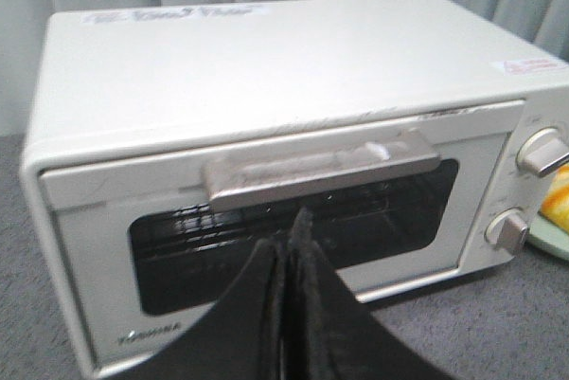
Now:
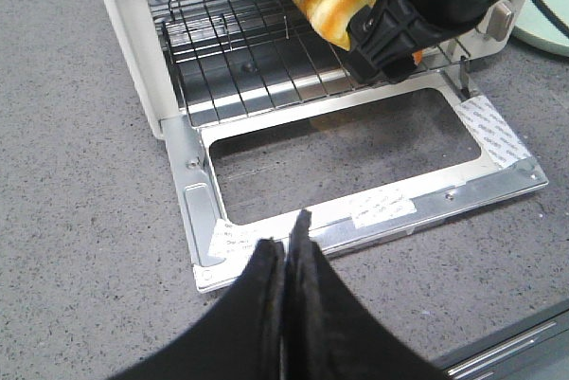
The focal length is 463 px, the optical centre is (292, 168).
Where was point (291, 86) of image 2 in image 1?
hidden
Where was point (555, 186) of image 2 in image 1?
out of view
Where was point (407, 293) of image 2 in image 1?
out of view
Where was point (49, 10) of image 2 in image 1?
[6, 181]
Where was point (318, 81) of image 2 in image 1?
hidden
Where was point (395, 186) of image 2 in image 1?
out of view
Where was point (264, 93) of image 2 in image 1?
hidden
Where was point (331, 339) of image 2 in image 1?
on the gripper
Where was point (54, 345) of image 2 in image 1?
out of view
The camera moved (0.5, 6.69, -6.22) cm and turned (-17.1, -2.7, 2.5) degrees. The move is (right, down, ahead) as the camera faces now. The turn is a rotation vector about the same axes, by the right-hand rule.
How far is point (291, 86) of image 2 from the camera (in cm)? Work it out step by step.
In image 1: hidden, so can't triangulate
Depth by eye ~ 42.9 cm
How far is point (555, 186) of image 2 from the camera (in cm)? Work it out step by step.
In image 1: out of view, so can't triangulate
Depth by eye ~ 41.0 cm
